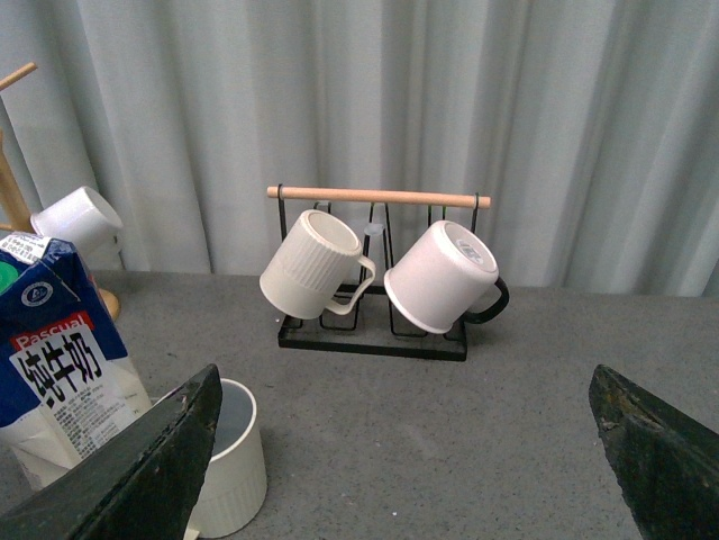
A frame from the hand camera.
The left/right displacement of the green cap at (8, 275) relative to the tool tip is seventeen centimetres to the left.
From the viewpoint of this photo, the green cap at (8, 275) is twenty centimetres away.
